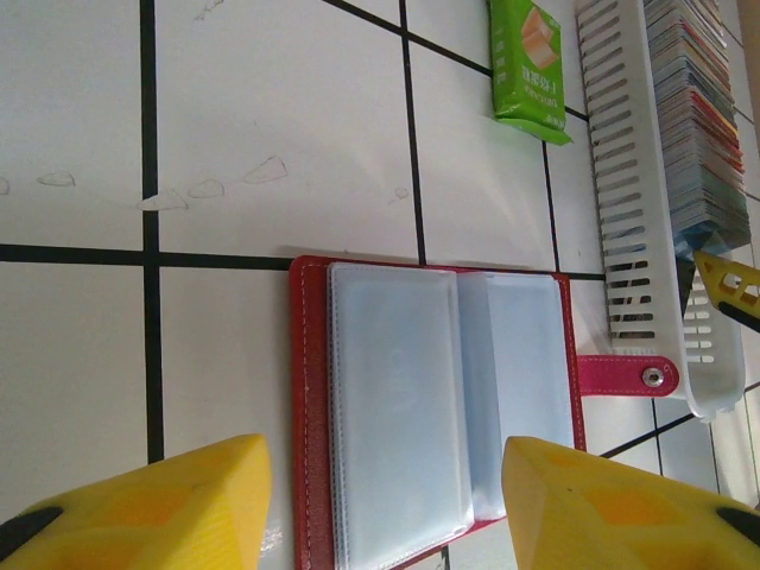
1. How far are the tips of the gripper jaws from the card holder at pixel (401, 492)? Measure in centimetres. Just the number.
6.7
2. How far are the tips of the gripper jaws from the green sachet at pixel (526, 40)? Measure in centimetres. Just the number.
21.6
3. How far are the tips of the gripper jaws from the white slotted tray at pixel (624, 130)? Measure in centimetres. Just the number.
25.4
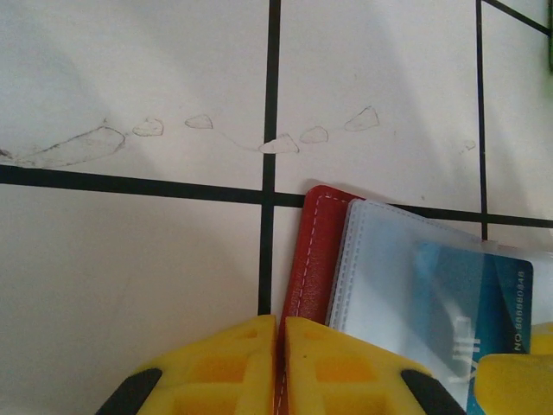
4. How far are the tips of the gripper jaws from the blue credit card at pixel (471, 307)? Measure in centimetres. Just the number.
6.5
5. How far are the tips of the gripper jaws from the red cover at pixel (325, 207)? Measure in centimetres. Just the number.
3.8
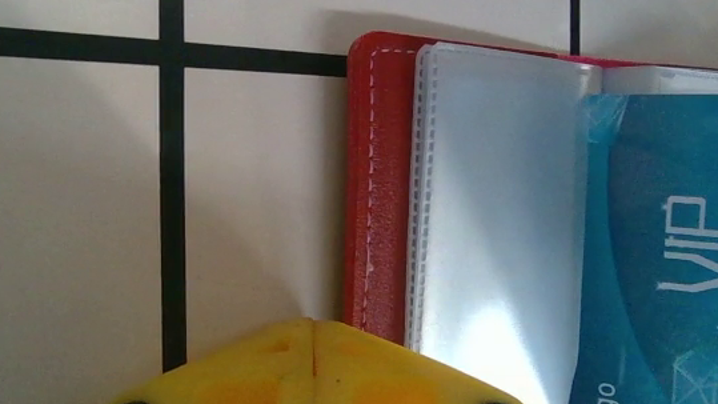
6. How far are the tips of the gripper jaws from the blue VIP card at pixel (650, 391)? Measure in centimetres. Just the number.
7.4
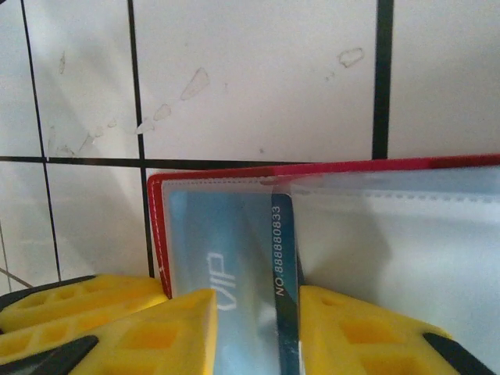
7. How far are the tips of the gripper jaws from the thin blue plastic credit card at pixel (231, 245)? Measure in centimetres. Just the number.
2.0
